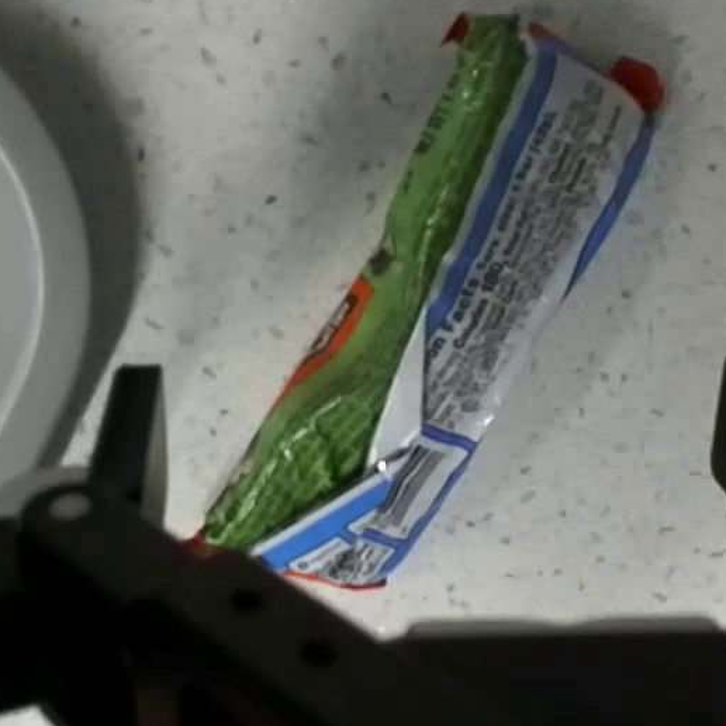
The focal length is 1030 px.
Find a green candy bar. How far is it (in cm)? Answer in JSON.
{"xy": [304, 462], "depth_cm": 19.5}
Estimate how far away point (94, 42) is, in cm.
18.6
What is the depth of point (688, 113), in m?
0.209
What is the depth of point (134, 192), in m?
0.196
